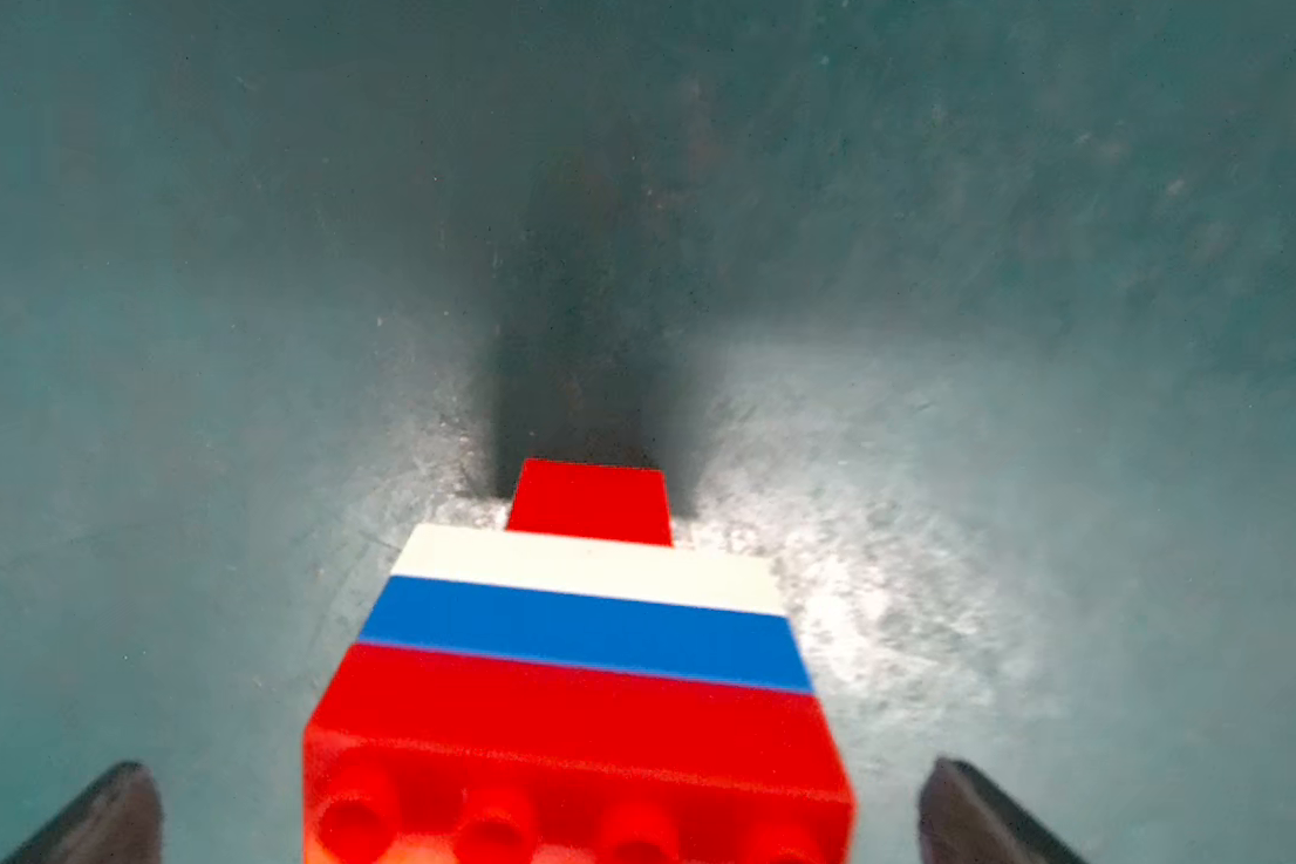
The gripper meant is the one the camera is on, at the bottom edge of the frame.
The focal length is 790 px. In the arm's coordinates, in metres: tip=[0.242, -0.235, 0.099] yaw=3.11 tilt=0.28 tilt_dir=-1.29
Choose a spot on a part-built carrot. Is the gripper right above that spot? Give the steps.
Part-built carrot: at (580, 745)
Going straight down, the gripper lands at: (539, 827)
Error right in the image ≈ 0.005 m
Error up in the image ≈ 0.011 m
Image right, in the arm's axes = (cos(yaw), sin(yaw)) = (cos(3.11), sin(3.11)) = (-1.000, 0.032)
Image up, in the arm's axes = (-sin(yaw), cos(yaw)) = (-0.032, -1.000)
Move = error right × image right + error up × image up = 0.005 × (-1.000, 0.032) + 0.011 × (-0.032, -1.000) = (-0.005, -0.011) m
Target = tip + move = (0.242, -0.235) + (-0.005, -0.011) = (0.237, -0.246) m
Length of the move = √((-0.005)² + (-0.011)²) = 0.012 m
Lined up (within 0.02 m)? 0.012 < 0.02, so yes
